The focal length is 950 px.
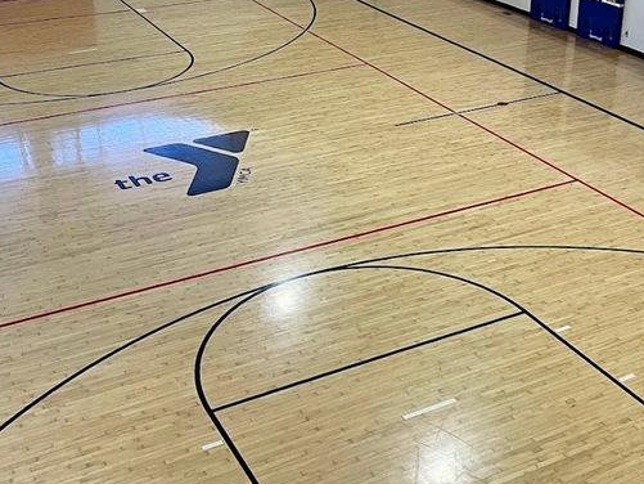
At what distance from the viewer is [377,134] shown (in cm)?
1298

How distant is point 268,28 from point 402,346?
10638mm

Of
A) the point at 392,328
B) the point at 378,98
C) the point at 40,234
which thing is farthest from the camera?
the point at 378,98

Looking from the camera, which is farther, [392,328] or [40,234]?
[40,234]

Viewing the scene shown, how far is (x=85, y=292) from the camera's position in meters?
9.49

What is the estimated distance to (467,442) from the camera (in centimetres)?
745

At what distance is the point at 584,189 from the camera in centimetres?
1129

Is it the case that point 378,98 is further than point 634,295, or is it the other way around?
point 378,98

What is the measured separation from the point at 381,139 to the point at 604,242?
3779 mm

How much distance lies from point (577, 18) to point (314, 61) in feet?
16.5

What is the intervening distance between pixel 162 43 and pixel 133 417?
10.5m

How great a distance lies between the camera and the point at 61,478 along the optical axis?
722 centimetres

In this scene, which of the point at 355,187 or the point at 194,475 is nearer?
the point at 194,475

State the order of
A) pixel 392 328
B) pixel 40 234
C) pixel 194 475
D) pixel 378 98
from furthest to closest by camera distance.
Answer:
pixel 378 98
pixel 40 234
pixel 392 328
pixel 194 475

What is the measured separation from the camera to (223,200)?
11283 mm

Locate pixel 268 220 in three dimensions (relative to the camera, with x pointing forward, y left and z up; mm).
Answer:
(10765, 606, 246)

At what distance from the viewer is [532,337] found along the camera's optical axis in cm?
862

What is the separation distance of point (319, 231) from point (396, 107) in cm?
403

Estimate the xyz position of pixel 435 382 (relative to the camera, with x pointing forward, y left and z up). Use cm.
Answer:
(807, -96, -118)

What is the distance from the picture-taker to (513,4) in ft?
61.0

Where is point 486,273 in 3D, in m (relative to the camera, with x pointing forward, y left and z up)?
(9.60, -1.67, -0.32)

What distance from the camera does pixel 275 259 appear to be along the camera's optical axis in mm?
9987

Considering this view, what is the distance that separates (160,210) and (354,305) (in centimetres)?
306
